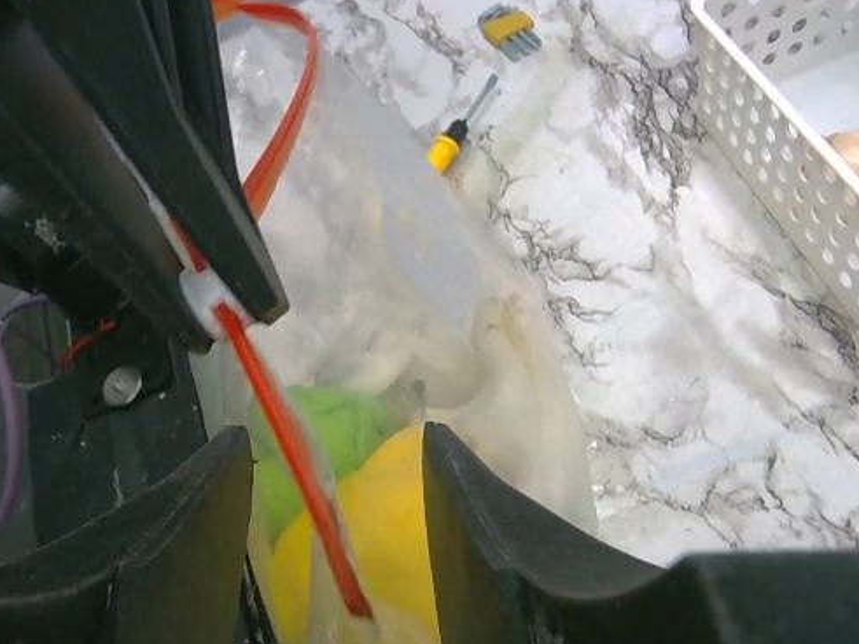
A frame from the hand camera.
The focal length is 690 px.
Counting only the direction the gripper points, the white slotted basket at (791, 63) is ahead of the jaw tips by 31cm.
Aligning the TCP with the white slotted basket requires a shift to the right.
